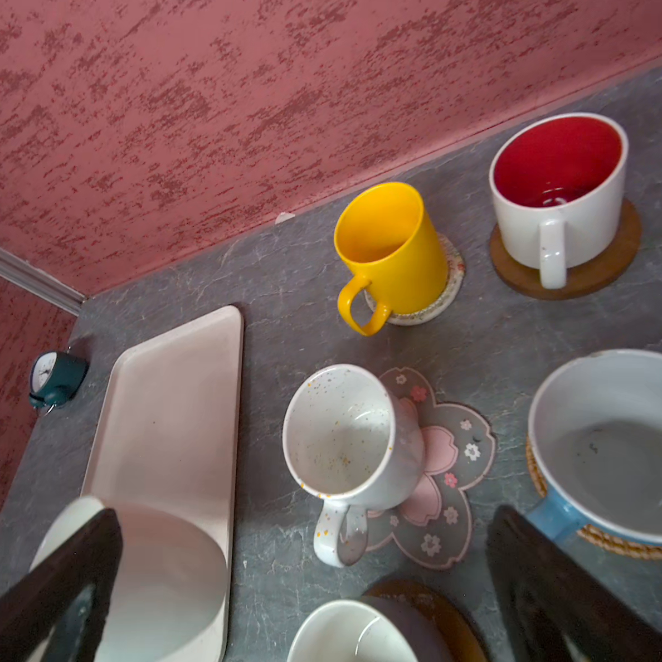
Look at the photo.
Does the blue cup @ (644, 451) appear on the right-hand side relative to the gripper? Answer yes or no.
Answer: Yes
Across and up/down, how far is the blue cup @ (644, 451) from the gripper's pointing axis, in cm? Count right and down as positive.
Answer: (22.9, 9.5)
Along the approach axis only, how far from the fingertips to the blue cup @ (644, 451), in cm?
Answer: 11.8
